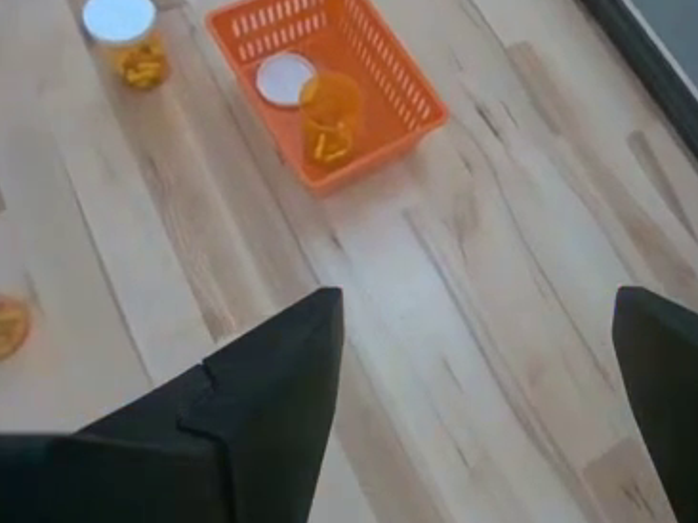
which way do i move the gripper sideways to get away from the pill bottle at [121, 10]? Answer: right
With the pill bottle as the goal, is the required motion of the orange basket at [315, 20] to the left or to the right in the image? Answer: left
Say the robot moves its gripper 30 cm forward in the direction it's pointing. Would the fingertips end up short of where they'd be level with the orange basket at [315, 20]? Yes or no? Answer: yes
